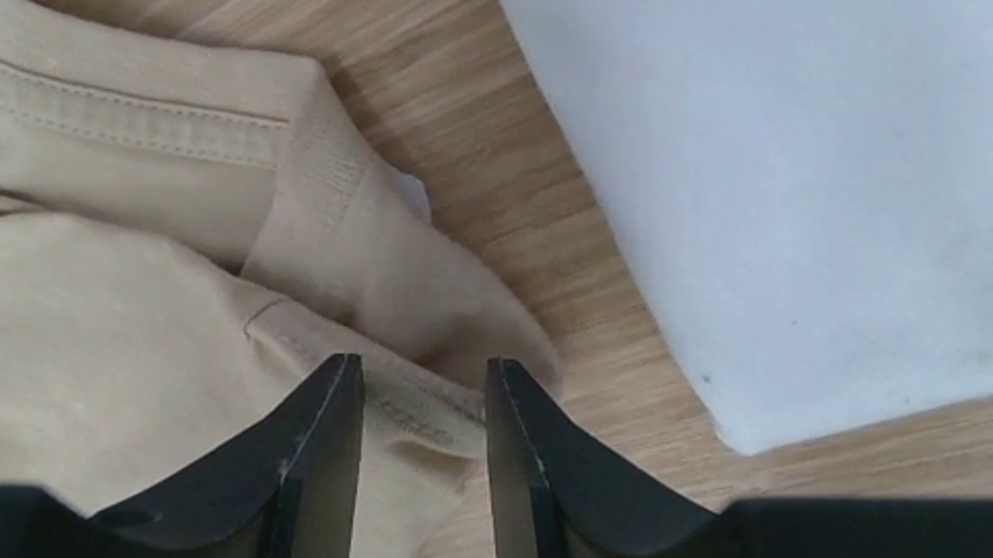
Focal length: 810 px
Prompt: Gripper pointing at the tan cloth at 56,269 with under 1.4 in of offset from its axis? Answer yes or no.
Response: No

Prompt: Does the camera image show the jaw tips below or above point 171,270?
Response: Below

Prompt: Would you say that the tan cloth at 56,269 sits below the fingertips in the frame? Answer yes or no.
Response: No

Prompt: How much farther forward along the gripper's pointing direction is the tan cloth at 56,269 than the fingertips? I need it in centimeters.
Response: 4.2 cm

